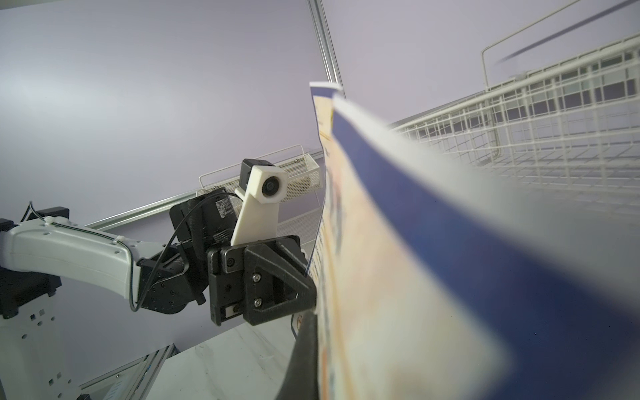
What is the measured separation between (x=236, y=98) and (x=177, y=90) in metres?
0.160

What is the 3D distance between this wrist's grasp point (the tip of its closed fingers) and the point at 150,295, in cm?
27.6

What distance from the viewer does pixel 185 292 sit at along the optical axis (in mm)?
270

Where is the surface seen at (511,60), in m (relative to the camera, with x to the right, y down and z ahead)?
(0.231, -0.148, 0.265)

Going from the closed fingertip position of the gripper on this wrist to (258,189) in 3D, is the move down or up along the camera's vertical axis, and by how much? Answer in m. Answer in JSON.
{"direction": "up", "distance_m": 0.056}

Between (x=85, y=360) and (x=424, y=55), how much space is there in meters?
1.127

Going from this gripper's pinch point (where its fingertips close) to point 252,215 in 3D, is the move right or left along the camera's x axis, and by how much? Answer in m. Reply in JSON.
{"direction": "left", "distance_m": 0.062}

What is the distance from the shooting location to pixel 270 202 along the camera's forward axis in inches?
8.70

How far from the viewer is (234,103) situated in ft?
2.211

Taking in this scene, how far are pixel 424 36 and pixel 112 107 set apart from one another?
771 mm

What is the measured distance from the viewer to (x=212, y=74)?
0.654 m

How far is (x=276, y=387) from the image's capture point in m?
0.450

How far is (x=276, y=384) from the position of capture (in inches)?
17.97

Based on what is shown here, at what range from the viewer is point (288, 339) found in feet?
1.844

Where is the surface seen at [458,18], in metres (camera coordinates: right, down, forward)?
(0.204, -0.236, 0.321)

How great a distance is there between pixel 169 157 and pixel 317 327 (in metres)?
0.720

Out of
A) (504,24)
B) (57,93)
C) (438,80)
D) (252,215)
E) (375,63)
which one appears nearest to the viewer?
(252,215)

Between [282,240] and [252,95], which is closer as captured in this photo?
[282,240]

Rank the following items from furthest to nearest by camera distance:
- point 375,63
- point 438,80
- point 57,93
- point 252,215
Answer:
point 57,93 > point 375,63 > point 438,80 > point 252,215

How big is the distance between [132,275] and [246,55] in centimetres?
62.5

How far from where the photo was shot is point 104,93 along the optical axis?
59.8 cm

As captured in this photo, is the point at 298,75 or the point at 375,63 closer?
the point at 375,63

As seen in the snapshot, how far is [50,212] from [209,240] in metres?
0.264

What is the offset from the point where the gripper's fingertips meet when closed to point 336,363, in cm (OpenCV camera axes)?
(0.5, -0.4, -2.9)

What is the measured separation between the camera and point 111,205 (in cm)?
62.1

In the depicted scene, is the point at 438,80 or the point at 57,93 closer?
the point at 438,80

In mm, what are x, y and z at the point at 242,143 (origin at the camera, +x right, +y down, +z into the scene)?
(-227, -148, 688)
